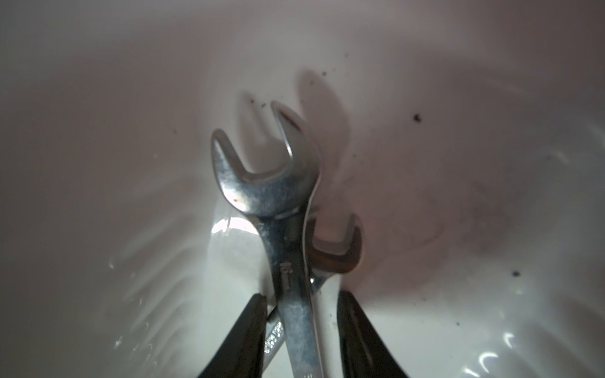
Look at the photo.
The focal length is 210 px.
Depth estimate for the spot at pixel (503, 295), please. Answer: Close to 0.089 metres.
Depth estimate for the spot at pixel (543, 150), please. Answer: Close to 0.068 metres.
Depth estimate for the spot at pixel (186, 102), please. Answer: Close to 0.069 metres.
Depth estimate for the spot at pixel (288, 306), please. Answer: Close to 0.086 metres.
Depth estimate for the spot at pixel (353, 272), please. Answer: Close to 0.092 metres.
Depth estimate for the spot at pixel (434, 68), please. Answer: Close to 0.062 metres.
